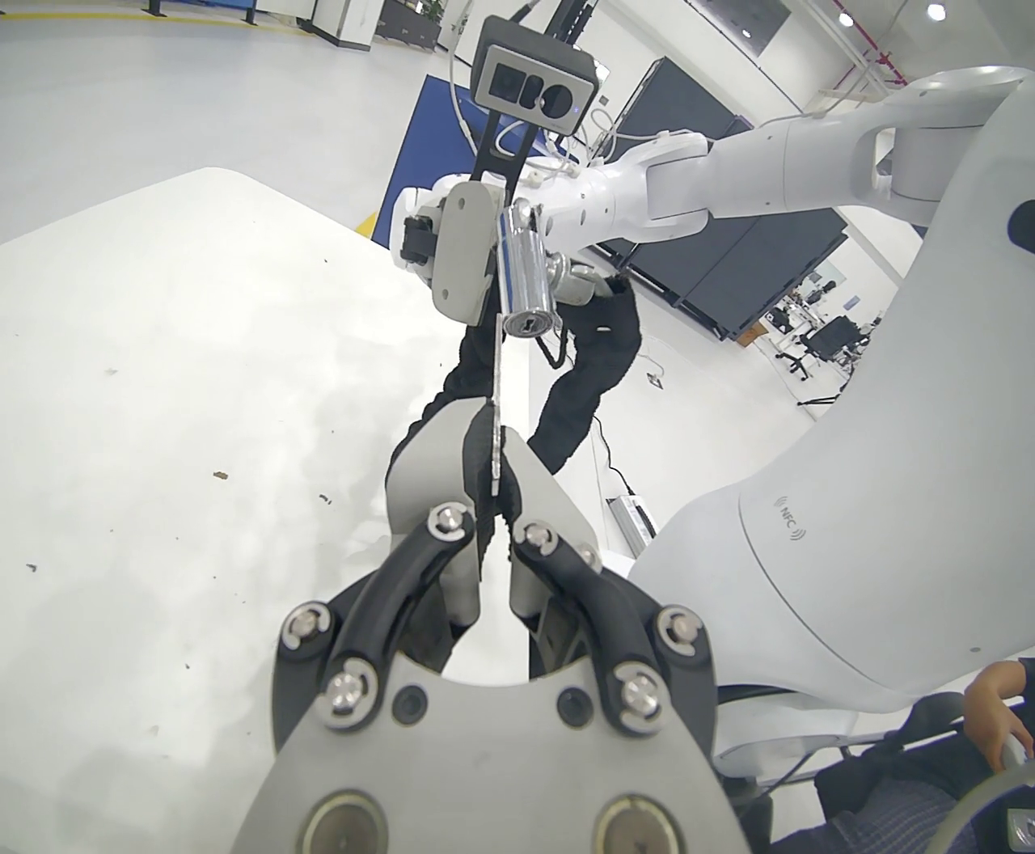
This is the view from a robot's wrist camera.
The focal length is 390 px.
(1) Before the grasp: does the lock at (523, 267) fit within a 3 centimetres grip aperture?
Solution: Yes.
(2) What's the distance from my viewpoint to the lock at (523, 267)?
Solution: Depth: 5.3 inches.
